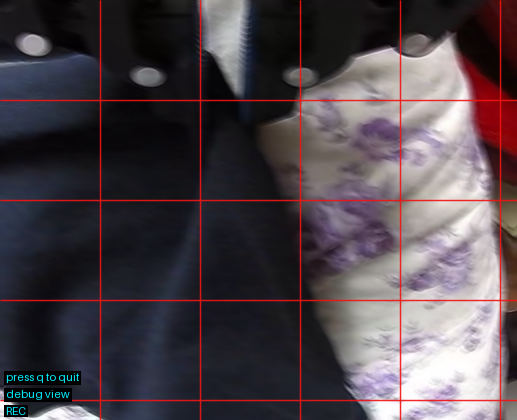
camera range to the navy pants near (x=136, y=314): 16.8 cm
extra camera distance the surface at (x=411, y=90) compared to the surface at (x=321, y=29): 5.4 cm
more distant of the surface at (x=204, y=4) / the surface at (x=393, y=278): the surface at (x=393, y=278)
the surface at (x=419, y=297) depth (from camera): 18.2 cm
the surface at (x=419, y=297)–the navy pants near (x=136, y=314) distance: 14.6 cm
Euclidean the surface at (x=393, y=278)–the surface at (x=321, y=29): 13.7 cm
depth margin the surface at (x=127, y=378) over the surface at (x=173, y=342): 2.7 cm
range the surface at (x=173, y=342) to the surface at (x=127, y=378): 5.7 cm
